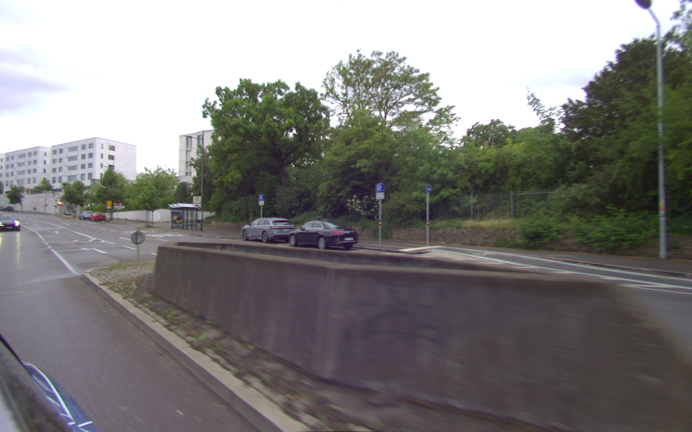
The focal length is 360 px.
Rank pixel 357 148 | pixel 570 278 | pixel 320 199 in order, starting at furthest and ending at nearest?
pixel 320 199 → pixel 357 148 → pixel 570 278

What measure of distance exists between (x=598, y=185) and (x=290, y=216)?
23.8 meters

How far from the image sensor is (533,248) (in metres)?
15.8

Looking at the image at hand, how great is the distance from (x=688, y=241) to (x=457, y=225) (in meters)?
9.25

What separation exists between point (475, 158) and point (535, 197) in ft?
13.3

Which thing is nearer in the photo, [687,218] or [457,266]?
[457,266]

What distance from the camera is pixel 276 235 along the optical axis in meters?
21.5

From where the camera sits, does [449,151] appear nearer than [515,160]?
No

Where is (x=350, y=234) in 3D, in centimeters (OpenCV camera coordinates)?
(49, 94, 1713)

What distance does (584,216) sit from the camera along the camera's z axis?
1549cm

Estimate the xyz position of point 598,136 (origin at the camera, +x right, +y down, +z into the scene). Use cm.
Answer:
(1229, -360, 1711)

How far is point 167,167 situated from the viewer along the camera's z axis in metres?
67.3

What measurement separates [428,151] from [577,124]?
300 inches

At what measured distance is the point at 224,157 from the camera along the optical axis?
124 ft

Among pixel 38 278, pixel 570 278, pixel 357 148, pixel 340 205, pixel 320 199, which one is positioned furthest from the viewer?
pixel 320 199

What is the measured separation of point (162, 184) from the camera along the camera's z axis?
65.0m

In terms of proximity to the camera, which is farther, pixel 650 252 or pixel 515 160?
pixel 515 160

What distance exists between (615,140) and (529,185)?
554 cm

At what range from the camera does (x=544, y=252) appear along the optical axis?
49.9 feet

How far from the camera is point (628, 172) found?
13412 mm

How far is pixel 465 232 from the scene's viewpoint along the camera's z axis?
1871 centimetres

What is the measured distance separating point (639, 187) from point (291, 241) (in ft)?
51.3

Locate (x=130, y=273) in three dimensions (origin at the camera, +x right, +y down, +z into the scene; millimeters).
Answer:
(-5534, 1507, 9473)
